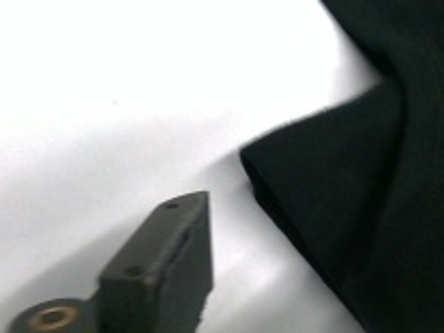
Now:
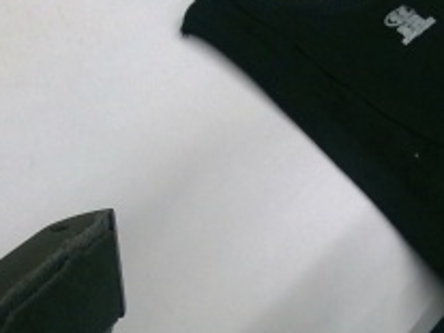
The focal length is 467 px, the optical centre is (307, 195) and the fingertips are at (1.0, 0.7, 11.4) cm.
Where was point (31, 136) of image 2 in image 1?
out of view
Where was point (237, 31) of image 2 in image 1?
out of view
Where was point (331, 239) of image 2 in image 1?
[271, 17]
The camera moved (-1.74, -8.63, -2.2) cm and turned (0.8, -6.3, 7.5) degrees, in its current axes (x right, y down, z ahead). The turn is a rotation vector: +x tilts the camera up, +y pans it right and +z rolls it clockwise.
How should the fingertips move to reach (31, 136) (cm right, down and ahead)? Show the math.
Same point in image 1: out of view, so can't triangulate
Estimated depth ~ 20.5 cm
Right of the camera = (x - centre x) * depth / focal length = (31 - 307) * 20.5 / 467 = -12.1 cm
Down from the camera = (y - centre y) * depth / focal length = (136 - 195) * 20.5 / 467 = -2.6 cm
Offset = (right, down, depth) - fingertips = (-12.1, -2.6, 20.5) - (1.0, 0.7, 11.4) = (-13.1, -3.3, 9.1) cm
Would the fingertips close on that exact spot? no
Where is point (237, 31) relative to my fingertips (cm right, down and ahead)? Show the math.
Same point in image 1: out of view, so can't triangulate
Estimated depth ~ 25.0 cm
Right of the camera = (x - centre x) * depth / focal length = (237 - 307) * 25.0 / 467 = -3.7 cm
Down from the camera = (y - centre y) * depth / focal length = (31 - 195) * 25.0 / 467 = -8.8 cm
Offset = (right, down, depth) - fingertips = (-3.7, -8.8, 25.0) - (1.0, 0.7, 11.4) = (-4.7, -9.5, 13.6) cm
Would the fingertips close on that exact spot? no
